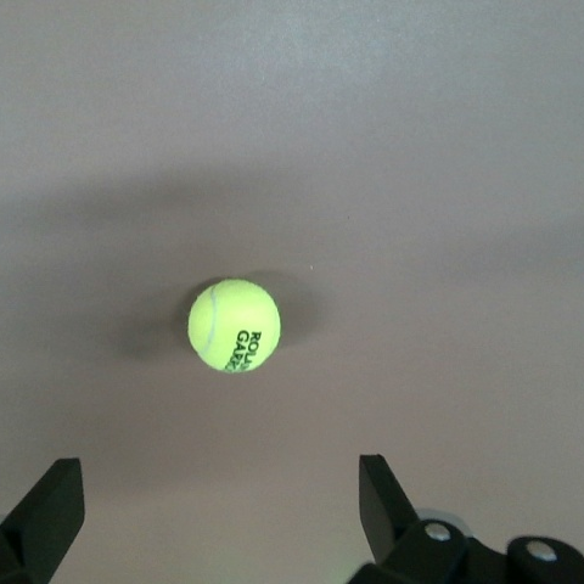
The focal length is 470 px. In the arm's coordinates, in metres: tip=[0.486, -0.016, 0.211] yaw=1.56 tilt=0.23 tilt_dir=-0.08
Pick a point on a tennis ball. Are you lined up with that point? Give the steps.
Tennis ball: pixel (234, 325)
Where the gripper would land: (237, 293)
Gap right in the image ≈ -0.003 m
Gap up in the image ≈ -0.017 m
Image right, in the arm's axes = (cos(yaw), sin(yaw)) = (cos(1.56), sin(1.56)) = (0.011, 1.000)
Image up, in the arm's axes = (-sin(yaw), cos(yaw)) = (-1.000, 0.011)
Move = gap right × image right + gap up × image up = -0.003 × (0.011, 1.000) + (-0.017) × (-1.000, 0.011) = (0.017, -0.003) m
New position = tip + move = (0.486, -0.016) + (0.017, -0.003) = (0.503, -0.019) m
Distance to move = √(0.017² + (-0.003)²) = 0.017 m
Lined up (within 0.02 m)? 0.017 < 0.02, so yes
